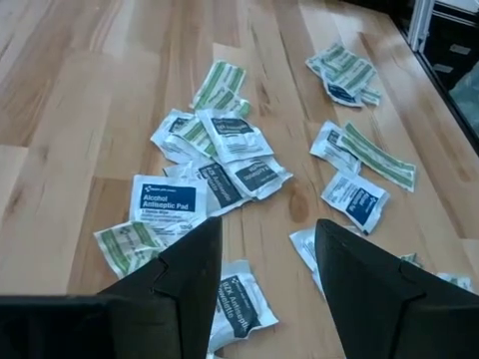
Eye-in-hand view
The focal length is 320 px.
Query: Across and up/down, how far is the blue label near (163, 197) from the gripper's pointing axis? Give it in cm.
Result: Left: 6.6cm, then down: 3.2cm
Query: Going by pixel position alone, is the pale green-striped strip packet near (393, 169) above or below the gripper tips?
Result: Above
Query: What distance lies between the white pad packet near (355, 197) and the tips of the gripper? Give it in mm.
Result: Around 189mm
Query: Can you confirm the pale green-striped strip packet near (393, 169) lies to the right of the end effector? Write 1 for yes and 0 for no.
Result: 1
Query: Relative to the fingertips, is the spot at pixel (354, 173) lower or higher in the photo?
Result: Higher
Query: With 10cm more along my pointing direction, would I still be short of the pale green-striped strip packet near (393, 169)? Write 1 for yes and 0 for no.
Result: 1
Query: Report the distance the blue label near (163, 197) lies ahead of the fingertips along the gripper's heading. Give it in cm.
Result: Around 11.1cm
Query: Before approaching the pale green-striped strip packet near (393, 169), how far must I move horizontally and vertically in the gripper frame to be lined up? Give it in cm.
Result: Right: 13.7cm, then down: 4.1cm
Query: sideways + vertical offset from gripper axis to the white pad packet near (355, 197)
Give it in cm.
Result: Right: 8.6cm, then down: 5.2cm
